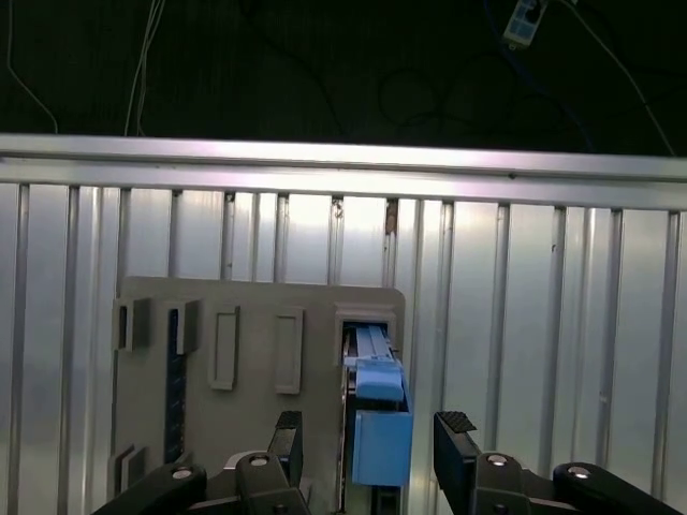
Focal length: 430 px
**Question:** Tell me whether the surface at (351,350) is closer to the camera than the surface at (339,275).
**Answer:** Yes

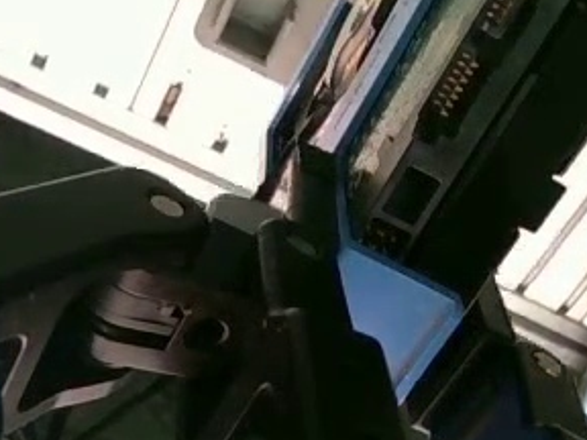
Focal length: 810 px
**Question:** Tell me whether the surface at (424,414) is closer to the camera than the surface at (345,326).
**Answer:** No

